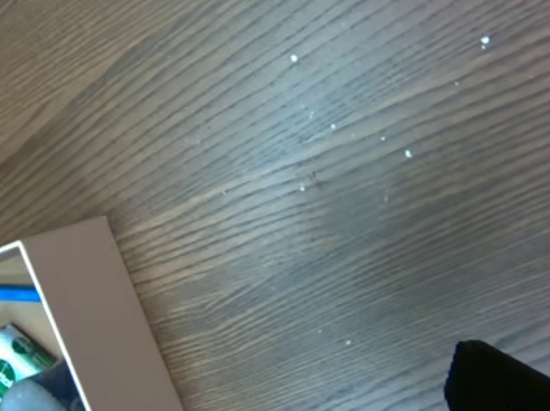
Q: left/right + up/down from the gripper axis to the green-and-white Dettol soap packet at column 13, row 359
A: 14.8 centimetres to the left; 21.4 centimetres down
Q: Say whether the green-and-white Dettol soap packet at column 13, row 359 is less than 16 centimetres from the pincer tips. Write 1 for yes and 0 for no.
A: 0
